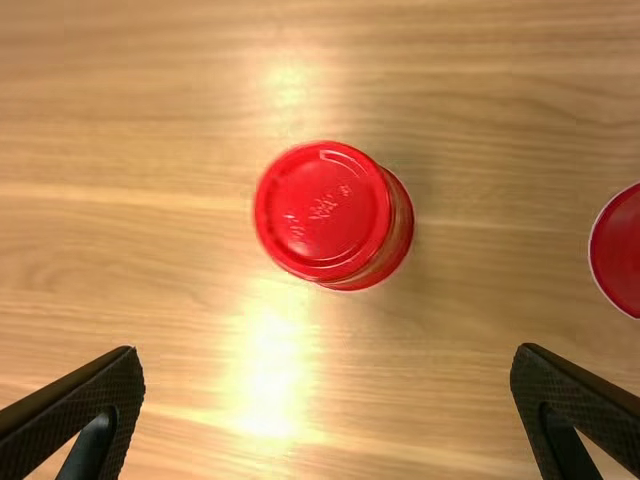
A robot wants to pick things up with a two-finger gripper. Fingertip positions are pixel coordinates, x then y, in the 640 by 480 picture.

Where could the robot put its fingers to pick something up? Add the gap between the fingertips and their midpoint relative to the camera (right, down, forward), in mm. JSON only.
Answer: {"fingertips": [[299, 291], [362, 138]], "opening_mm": 84, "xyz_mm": [4, -11, 200]}

